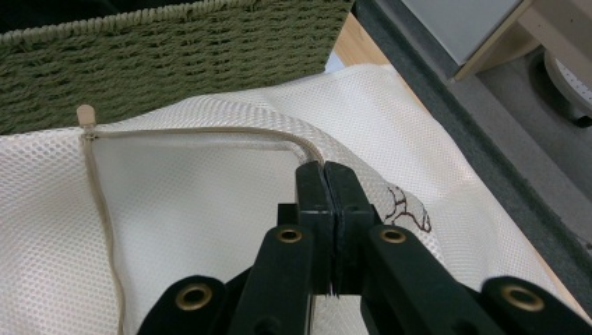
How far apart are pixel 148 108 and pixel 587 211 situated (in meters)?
1.597

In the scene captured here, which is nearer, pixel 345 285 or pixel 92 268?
pixel 345 285

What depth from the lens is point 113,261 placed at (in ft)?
0.752

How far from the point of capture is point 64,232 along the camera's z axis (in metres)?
0.225

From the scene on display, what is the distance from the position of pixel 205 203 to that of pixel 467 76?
1.501 m

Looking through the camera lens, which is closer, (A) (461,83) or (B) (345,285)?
(B) (345,285)

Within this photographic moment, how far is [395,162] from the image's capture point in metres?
0.324

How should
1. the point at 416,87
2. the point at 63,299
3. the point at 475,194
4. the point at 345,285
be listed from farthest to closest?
1. the point at 416,87
2. the point at 475,194
3. the point at 63,299
4. the point at 345,285

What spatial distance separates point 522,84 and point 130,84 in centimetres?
178.6

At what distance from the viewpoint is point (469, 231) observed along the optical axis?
0.307m

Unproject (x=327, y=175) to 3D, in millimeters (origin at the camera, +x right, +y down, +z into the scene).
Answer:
(11, 3, 107)

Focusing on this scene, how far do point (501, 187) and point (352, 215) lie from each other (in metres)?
1.353

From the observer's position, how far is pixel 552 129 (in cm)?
137.4

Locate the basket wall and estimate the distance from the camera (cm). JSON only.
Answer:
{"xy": [173, 63], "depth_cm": 25.4}

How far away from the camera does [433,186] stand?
32.2cm

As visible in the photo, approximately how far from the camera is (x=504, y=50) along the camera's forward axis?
1361mm

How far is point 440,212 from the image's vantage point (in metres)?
0.310

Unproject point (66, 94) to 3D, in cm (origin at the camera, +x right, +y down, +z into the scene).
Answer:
(-17.4, -5.6, 22.9)
